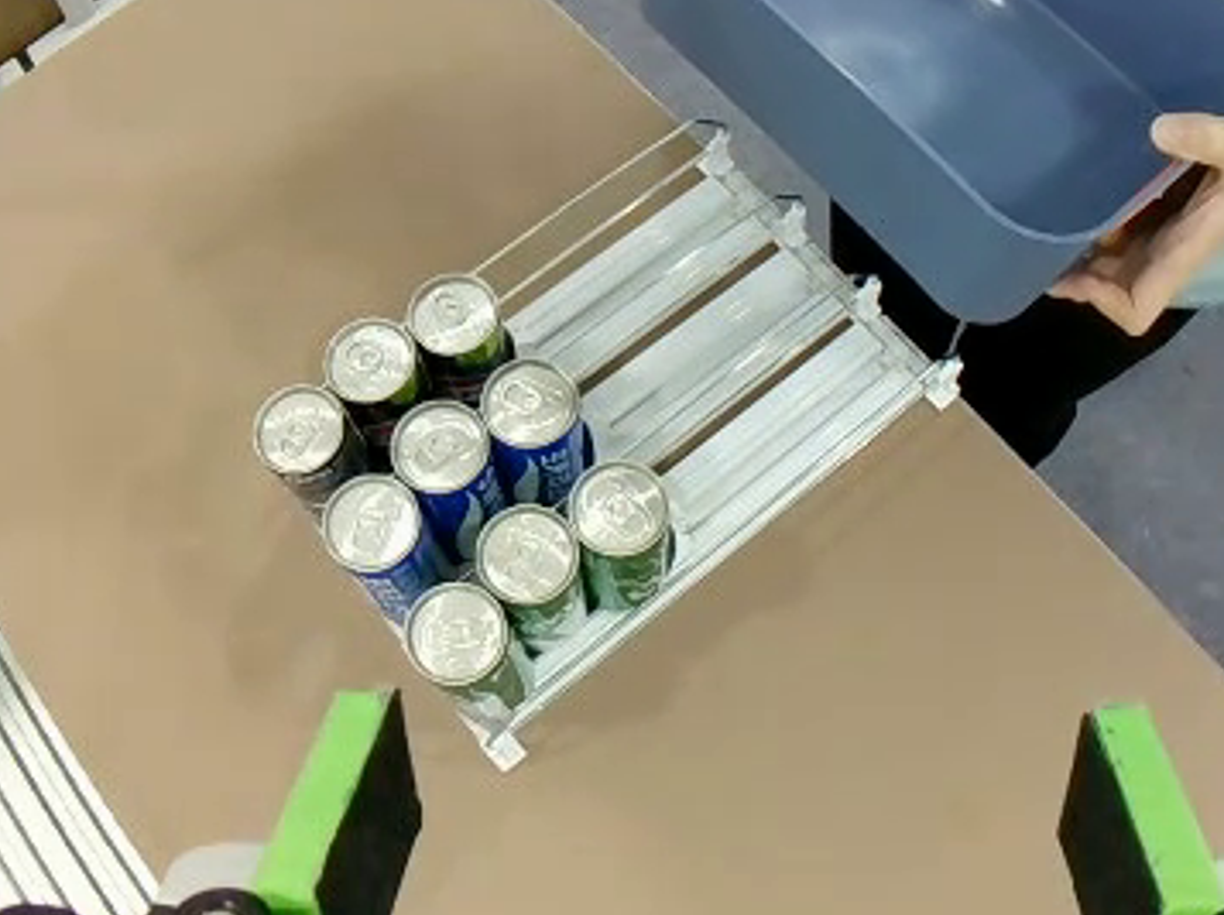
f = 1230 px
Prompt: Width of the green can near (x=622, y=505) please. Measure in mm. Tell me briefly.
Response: 45 mm wide.

